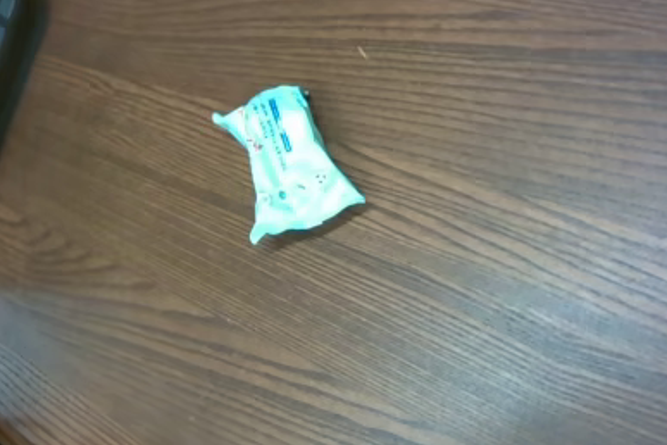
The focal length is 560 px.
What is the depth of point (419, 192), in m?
0.39
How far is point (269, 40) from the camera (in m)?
0.47
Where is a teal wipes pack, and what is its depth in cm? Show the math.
Location: (304, 188)
Endpoints: (253, 98), (310, 227)
Size in the image = √((310 − 253)² + (227 − 98)²) = 141 px
Actual size ≈ 10.7 cm
Depth = focal length × actual size / size in the image = 560 × 10.7 / 141 = 42.5 cm
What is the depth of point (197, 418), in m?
0.44
